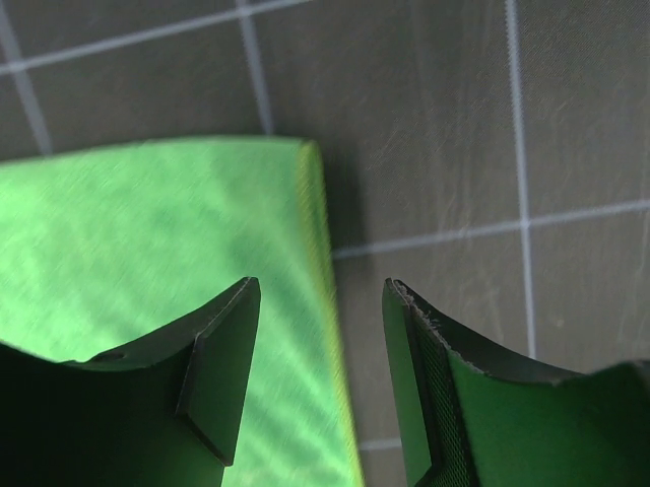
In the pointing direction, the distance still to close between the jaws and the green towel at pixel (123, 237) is 0.041 m.
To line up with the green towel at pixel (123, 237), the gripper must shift left.
